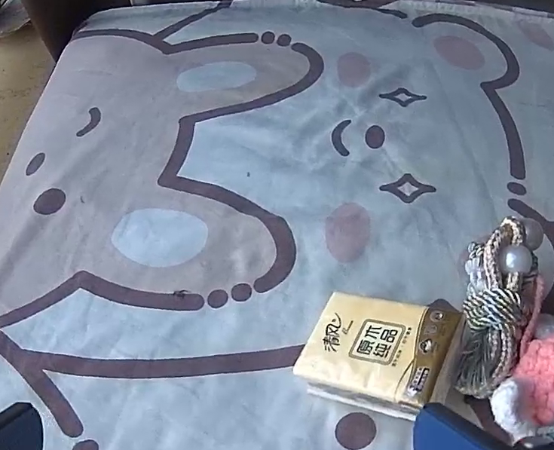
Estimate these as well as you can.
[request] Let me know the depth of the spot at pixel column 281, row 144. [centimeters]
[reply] The depth is 40.0 centimeters.
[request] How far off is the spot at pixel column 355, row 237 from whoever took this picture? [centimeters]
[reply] 34.5 centimeters, roughly.
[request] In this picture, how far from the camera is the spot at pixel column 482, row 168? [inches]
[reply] Roughly 15.1 inches.
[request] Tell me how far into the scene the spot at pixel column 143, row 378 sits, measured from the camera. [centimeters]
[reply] Close to 29.4 centimeters.
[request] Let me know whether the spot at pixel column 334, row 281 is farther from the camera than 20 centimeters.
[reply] yes
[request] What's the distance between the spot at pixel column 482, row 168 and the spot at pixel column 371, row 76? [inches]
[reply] Straight line: 4.9 inches.
